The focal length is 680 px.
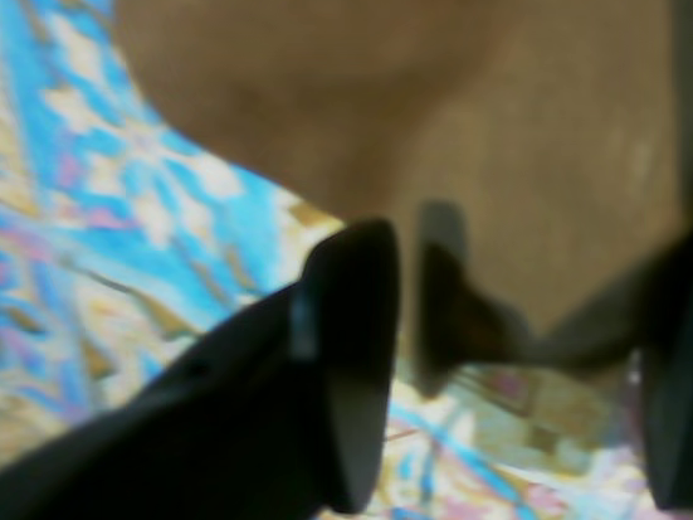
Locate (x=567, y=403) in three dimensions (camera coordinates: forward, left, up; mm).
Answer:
(149, -50, -33)

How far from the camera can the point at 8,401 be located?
0.316 metres

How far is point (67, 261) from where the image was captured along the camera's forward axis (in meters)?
0.243

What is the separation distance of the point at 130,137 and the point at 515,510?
13.8cm

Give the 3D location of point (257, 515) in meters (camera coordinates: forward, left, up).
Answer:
(0.083, 0.010, -0.030)

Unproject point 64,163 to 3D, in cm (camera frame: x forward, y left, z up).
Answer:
(22.0, 7.4, 2.6)

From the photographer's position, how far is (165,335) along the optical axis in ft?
0.756

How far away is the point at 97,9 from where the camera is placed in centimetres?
18.5

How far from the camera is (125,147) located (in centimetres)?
20.2

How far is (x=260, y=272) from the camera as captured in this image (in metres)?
0.191

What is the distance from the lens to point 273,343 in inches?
3.48

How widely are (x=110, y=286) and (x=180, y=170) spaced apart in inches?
2.37

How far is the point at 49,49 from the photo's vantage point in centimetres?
20.2

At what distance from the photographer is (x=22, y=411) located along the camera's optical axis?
12.37 inches
